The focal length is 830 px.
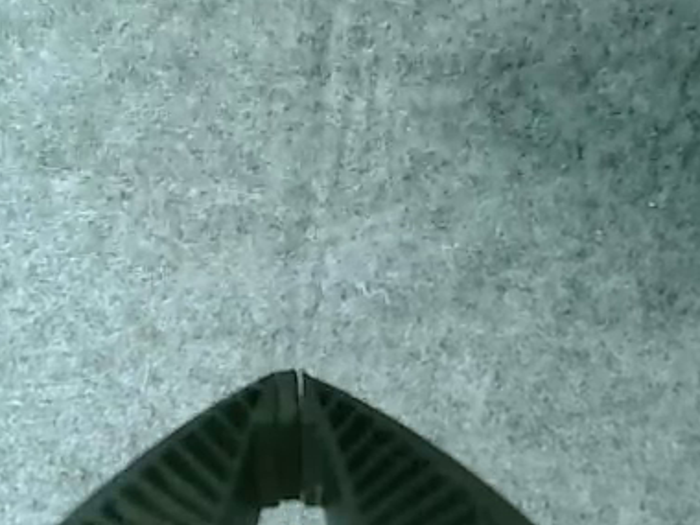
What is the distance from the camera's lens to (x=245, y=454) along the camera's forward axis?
0.11m

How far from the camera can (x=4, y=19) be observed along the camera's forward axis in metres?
0.20

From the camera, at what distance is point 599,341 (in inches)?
7.70

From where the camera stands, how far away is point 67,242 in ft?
0.69

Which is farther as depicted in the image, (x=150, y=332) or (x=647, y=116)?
(x=150, y=332)

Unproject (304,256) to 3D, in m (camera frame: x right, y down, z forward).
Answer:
(-0.011, -0.001, 0.201)

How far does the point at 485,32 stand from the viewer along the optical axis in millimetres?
186

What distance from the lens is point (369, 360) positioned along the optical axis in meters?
0.20

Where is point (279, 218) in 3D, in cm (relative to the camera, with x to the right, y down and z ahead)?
(-1.7, -1.1, 20.0)

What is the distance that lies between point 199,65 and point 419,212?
2.46 inches

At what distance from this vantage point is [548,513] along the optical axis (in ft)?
0.67

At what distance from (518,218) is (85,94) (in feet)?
0.35

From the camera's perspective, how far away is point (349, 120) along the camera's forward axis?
0.19 metres

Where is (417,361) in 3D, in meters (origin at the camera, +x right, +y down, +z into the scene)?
(0.016, 0.024, 0.202)

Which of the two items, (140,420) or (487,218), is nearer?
(487,218)

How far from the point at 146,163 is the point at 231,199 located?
2.3cm

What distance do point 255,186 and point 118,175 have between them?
0.03 metres

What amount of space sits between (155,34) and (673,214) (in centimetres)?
12.7

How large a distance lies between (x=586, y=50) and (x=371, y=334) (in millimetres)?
82

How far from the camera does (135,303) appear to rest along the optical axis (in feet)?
0.69
